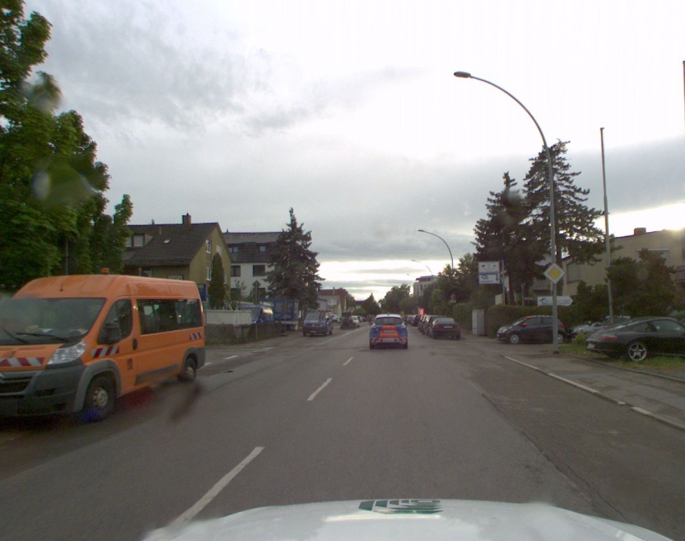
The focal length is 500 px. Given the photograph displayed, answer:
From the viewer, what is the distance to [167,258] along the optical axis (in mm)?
45566

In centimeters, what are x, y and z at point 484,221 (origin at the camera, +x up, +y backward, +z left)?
(383, -3932, -1151)

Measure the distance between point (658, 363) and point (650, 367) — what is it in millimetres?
384

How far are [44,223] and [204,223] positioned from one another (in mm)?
41430

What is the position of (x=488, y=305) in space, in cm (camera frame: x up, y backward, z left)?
(-239, -3362, -1018)

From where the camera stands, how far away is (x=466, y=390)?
31.0 ft

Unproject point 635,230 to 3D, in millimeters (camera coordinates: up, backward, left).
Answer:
(3143, -37276, -23046)

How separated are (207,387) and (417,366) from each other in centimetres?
574

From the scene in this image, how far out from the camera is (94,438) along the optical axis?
696 cm

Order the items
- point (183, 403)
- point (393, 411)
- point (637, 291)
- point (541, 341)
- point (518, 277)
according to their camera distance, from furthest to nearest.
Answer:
point (518, 277) > point (541, 341) > point (637, 291) > point (183, 403) > point (393, 411)

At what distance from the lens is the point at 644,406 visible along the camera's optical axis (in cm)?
743

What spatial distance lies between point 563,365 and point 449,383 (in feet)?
15.8

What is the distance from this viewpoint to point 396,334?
21.2 m

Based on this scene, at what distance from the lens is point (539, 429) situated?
20.6 feet

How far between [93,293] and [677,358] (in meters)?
13.6

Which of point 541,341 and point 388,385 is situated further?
point 541,341

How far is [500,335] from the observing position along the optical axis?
25454 millimetres

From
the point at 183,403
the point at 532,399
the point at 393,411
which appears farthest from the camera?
the point at 183,403

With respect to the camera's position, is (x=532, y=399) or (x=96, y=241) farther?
(x=96, y=241)

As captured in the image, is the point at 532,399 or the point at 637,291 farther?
the point at 637,291

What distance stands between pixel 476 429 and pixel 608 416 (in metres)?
2.30

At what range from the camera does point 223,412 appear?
8214mm

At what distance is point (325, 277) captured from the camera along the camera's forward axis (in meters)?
53.4
